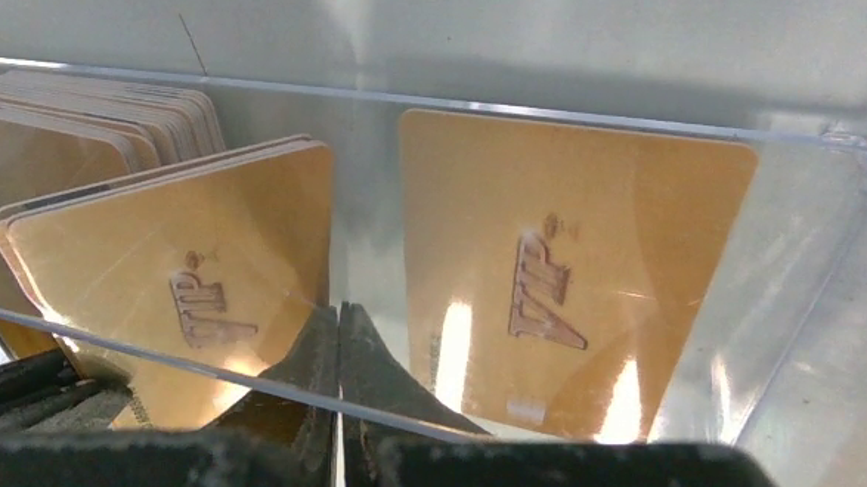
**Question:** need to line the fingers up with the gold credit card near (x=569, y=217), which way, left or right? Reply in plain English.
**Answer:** With respect to the fingers, the gold credit card near (x=569, y=217) is located on the right.

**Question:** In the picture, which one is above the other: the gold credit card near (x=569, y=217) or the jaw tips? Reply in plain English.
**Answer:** In the picture, the gold credit card near (x=569, y=217) is above the jaw tips.

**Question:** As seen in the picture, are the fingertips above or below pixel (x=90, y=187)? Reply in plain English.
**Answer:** The fingertips appear below pixel (x=90, y=187) in the picture.

